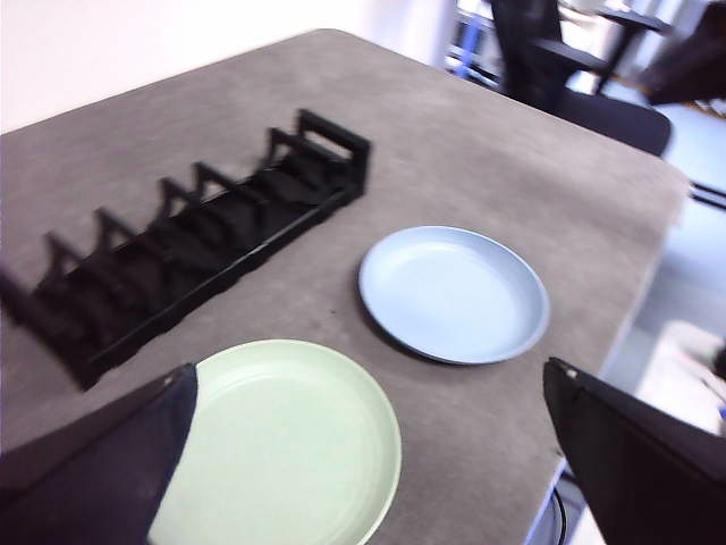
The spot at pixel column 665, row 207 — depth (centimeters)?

I'd say 75.2 cm.

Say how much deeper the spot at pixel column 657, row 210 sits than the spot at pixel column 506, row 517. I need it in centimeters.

The gap is 34.0 cm.

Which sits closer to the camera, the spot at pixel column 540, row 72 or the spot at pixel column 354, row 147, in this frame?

The spot at pixel column 354, row 147 is in front.

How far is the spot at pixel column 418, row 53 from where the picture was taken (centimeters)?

Approximately 149.6 cm.

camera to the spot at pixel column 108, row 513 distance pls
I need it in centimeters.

Around 9.4 cm.

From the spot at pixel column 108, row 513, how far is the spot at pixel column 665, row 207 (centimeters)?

approx 82.3 cm

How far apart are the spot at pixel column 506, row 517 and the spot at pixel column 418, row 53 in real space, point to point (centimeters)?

Estimated: 136.9 cm.

